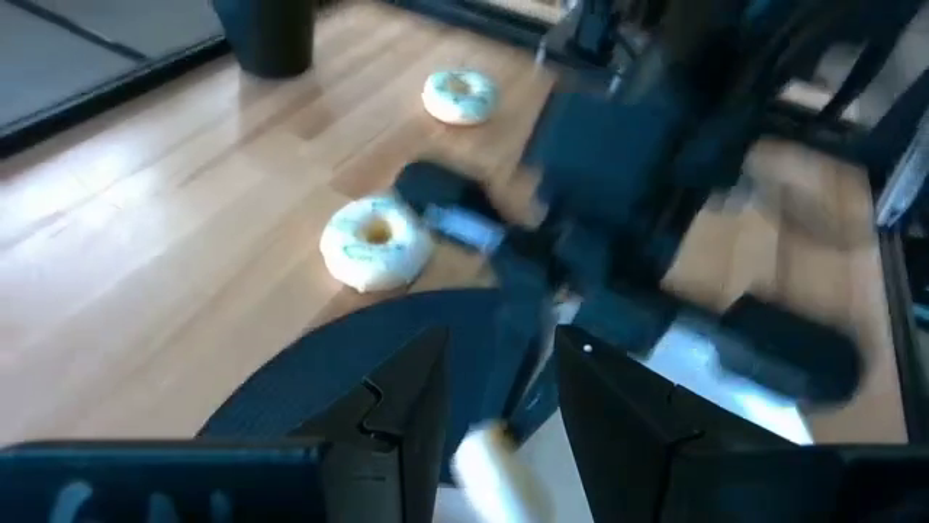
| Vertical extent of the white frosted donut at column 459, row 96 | 31 mm |
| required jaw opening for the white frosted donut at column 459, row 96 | 81 mm |
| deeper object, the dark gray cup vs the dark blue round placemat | the dark gray cup |
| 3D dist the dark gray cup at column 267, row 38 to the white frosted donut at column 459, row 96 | 213 mm |
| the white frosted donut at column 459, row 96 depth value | 500 mm |
